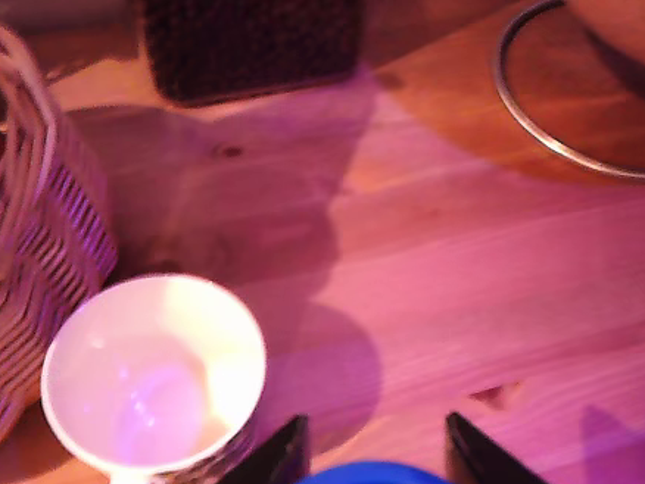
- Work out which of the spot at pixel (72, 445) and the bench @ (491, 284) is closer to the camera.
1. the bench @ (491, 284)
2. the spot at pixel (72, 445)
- 2. the spot at pixel (72, 445)
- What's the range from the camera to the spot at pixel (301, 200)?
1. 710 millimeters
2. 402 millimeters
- 2. 402 millimeters
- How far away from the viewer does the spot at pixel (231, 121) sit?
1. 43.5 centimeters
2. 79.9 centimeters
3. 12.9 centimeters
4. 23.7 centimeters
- 1. 43.5 centimeters
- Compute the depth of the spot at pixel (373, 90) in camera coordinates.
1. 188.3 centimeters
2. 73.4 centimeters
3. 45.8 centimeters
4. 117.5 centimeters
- 3. 45.8 centimeters
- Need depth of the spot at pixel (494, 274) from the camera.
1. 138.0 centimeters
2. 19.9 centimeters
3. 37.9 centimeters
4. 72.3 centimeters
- 3. 37.9 centimeters
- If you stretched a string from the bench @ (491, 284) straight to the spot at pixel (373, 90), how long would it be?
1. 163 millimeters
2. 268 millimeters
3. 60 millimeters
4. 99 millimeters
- 1. 163 millimeters
